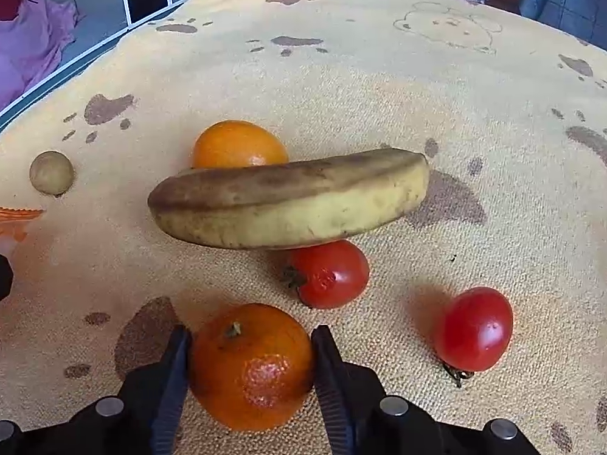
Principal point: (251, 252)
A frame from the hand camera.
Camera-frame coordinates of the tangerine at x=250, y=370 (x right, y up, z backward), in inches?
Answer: [0.0, -1.3, -3.8]
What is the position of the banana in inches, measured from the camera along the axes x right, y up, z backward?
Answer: [0.7, 0.5, -4.3]
